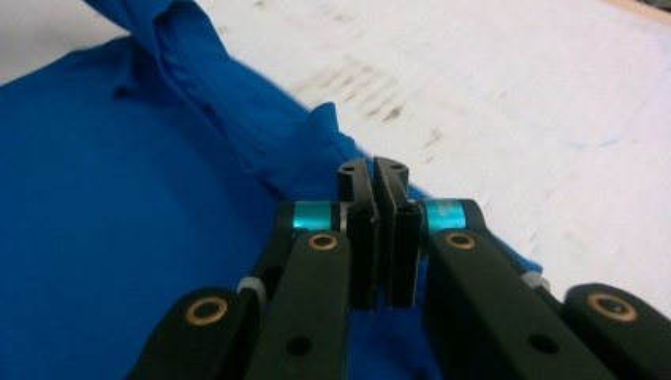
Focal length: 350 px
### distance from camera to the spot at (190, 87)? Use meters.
0.193 m.

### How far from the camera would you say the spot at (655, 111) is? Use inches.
9.5 in.

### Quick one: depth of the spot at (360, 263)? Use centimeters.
8.5 cm.

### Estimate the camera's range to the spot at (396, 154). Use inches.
8.5 in.

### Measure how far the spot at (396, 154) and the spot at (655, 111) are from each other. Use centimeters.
19.3 cm.

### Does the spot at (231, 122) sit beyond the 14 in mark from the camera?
No.

